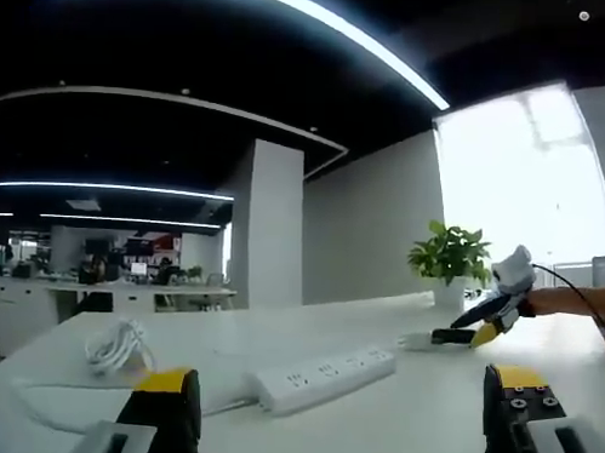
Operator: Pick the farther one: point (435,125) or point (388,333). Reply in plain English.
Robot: Looking at point (435,125) and point (388,333), the one further back is point (435,125).
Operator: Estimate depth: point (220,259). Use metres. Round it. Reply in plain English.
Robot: Point (220,259) sits 5.2 m from the camera.
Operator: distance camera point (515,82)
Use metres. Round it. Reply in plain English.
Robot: The camera depth at point (515,82) is 1.6 m.
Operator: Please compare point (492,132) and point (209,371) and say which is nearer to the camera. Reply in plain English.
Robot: Of point (492,132) and point (209,371), the lower depth value goes to point (209,371).
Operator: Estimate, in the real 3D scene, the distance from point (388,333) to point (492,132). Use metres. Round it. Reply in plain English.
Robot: The distance from point (388,333) to point (492,132) is 2.5 m.
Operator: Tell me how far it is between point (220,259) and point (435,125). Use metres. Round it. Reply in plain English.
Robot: A string stretched from point (220,259) to point (435,125) would measure 4.6 m.
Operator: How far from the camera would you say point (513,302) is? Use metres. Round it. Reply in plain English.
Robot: From where the picture was taken, point (513,302) is about 0.3 m away.
